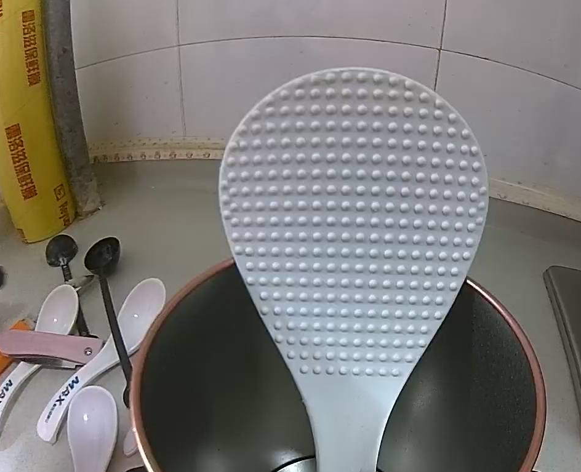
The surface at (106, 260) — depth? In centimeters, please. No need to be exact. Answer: 33 cm
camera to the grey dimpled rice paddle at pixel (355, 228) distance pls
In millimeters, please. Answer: 88 mm
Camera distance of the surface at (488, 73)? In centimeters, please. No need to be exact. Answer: 33 cm
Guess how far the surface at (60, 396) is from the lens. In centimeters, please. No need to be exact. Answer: 20 cm
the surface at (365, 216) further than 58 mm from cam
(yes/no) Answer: yes
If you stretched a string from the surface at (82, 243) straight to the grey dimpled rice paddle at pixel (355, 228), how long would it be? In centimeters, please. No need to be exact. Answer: 40 cm
